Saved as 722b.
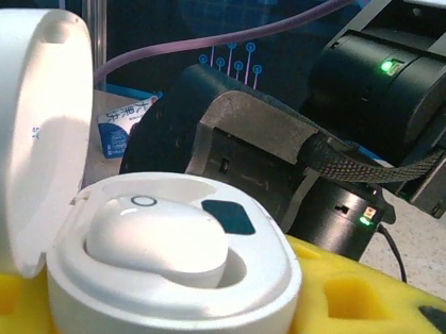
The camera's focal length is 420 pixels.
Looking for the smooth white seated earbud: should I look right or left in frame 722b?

left

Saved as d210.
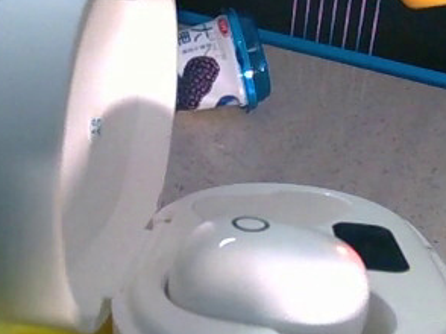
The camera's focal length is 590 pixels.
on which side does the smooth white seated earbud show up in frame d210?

right

